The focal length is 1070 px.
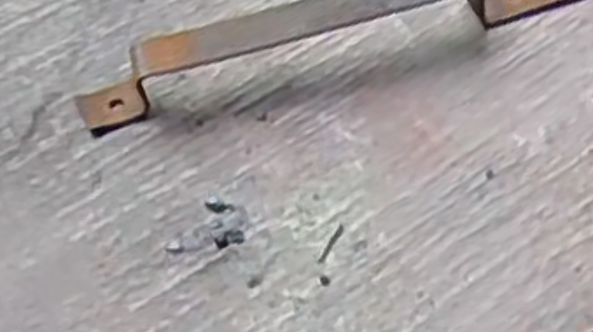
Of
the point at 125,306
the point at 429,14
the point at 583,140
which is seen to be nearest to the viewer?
the point at 125,306

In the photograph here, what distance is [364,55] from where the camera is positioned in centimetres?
82.0

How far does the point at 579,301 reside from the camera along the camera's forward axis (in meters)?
0.66

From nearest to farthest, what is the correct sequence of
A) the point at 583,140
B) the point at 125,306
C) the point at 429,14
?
the point at 125,306 < the point at 583,140 < the point at 429,14

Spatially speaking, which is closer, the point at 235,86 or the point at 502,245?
the point at 502,245

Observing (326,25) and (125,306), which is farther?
(326,25)

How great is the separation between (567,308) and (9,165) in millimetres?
391

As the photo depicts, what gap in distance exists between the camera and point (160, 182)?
2.439 feet

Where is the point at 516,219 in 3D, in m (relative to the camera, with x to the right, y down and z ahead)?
(0.146, 0.035, 0.706)

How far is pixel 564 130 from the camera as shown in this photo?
758 millimetres

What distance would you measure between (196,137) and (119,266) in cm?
11.9

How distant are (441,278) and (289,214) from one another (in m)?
0.11

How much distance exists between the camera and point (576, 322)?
2.139 feet

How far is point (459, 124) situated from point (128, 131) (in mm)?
237

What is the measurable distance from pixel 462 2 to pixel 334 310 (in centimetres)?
29.1

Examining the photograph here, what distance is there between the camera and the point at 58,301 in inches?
26.86

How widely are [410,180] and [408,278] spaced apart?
0.08 m

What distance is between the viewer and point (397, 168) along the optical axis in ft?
2.42

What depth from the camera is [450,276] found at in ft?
2.23

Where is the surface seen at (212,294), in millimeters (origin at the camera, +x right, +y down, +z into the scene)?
(-53, 81, 683)

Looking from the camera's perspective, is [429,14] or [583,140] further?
[429,14]

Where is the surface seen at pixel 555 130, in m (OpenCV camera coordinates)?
(0.184, -0.025, 0.758)

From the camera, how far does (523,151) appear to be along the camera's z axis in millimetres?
744
